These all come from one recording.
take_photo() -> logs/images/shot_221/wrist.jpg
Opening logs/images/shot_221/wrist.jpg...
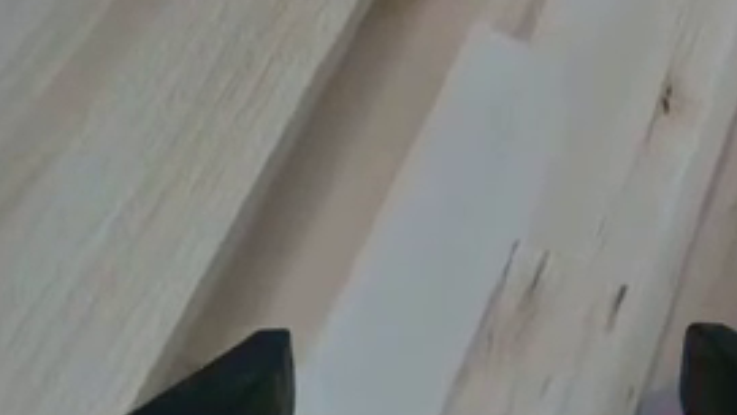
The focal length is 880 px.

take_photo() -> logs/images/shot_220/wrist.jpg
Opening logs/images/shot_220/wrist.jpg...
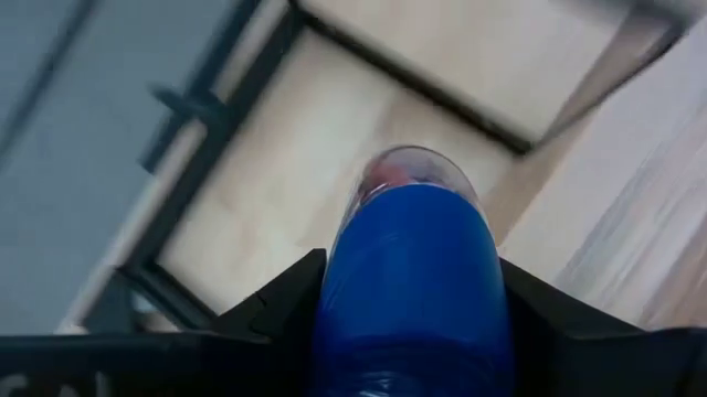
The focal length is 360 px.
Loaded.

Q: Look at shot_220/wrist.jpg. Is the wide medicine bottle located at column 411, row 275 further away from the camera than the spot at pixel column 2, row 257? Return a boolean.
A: False
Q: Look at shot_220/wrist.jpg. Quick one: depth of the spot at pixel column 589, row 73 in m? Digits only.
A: 0.221
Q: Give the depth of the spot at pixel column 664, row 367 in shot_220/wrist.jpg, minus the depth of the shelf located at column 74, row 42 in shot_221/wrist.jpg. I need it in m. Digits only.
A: -0.219
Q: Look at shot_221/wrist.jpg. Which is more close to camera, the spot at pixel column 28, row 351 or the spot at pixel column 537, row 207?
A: spot at pixel column 28, row 351
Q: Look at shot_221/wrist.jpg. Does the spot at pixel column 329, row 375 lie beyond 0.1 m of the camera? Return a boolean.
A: True
